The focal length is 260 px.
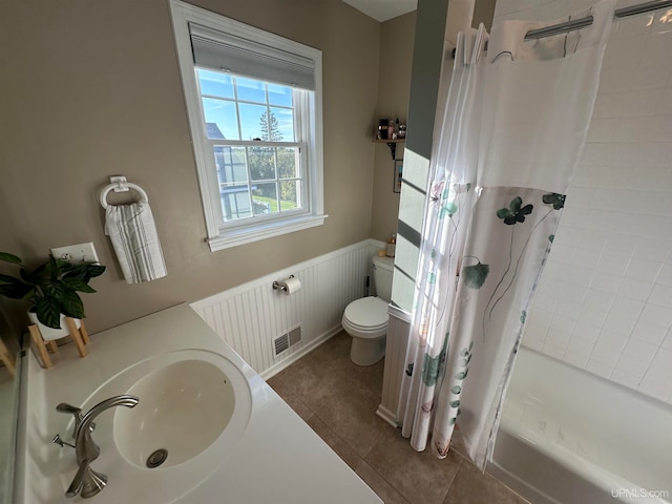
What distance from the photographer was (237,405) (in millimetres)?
827

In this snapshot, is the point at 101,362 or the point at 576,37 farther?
the point at 101,362

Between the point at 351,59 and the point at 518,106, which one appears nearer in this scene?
the point at 518,106

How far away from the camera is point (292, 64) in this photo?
155 centimetres

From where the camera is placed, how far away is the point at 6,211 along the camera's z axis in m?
0.92

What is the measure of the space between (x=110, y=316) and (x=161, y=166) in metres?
0.72

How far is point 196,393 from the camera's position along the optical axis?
1008 mm

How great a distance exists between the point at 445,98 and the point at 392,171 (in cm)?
115

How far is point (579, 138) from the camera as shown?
0.83m

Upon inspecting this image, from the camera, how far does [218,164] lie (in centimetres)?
148

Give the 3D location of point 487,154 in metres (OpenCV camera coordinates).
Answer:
(0.56, -0.36, 0.98)

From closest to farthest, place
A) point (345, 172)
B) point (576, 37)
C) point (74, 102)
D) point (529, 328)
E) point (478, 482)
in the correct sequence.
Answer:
point (576, 37)
point (74, 102)
point (478, 482)
point (529, 328)
point (345, 172)

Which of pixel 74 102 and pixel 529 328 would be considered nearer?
pixel 74 102

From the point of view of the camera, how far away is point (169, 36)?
113 centimetres

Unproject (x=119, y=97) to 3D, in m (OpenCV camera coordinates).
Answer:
(-0.87, -0.62, 1.06)

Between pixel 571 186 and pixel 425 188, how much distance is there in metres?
0.94

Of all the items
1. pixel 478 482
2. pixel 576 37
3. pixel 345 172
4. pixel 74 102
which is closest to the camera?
pixel 576 37

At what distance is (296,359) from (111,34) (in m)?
2.10

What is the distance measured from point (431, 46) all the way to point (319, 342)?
6.84ft

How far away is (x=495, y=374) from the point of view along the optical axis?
1187 mm

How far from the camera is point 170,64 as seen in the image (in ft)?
3.78

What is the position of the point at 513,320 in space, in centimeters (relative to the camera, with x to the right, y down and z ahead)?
(73, 28, 108)

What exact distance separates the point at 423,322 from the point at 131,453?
117 centimetres
